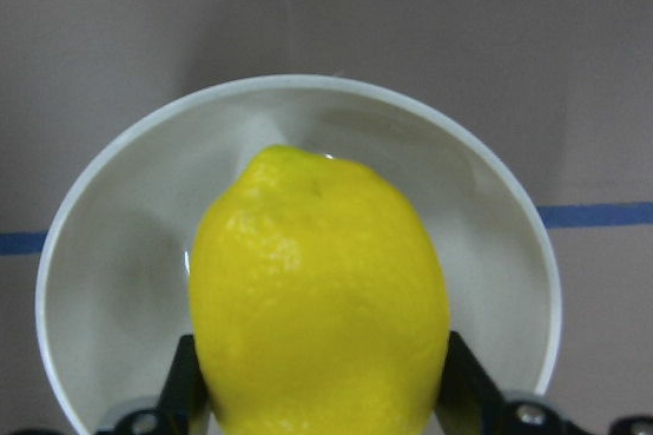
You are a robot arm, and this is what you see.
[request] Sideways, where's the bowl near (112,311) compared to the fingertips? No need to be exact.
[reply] Left by 0.07 m.
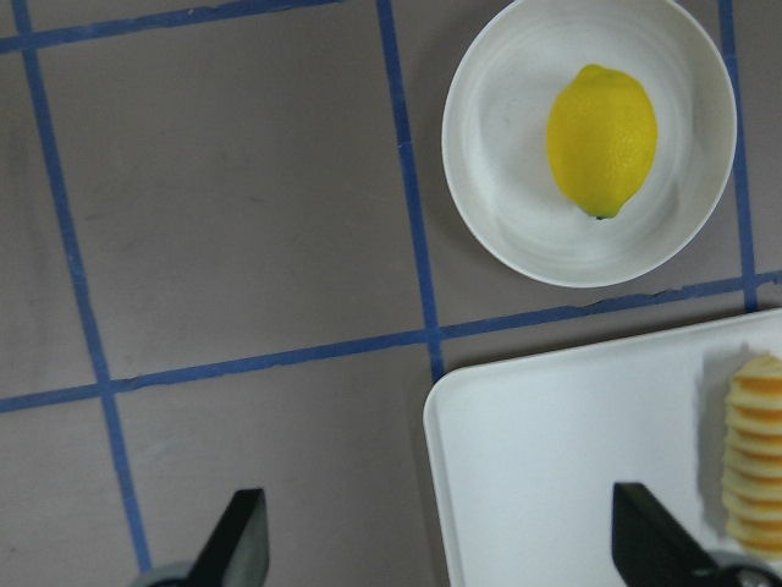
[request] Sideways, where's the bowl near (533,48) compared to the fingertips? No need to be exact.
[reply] Right by 0.08 m.
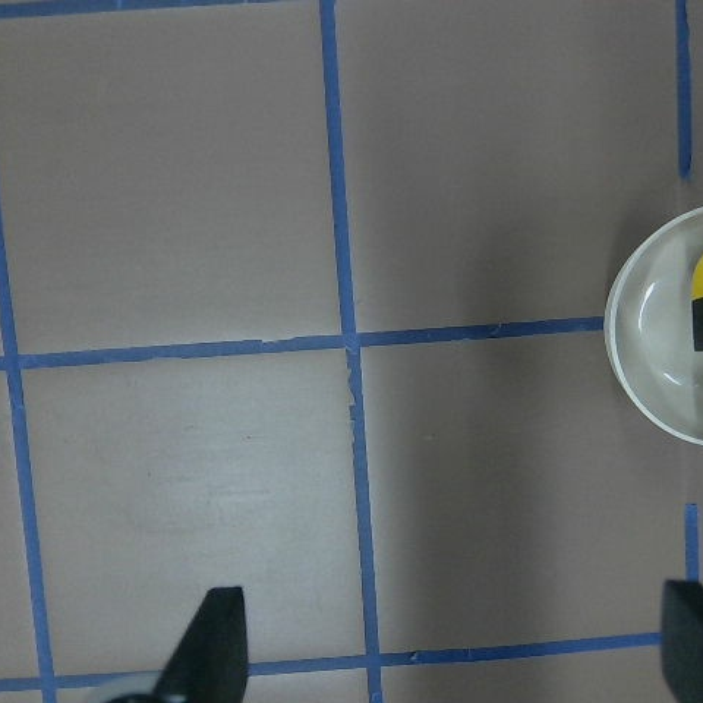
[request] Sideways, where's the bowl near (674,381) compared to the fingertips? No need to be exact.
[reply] Right by 0.19 m.
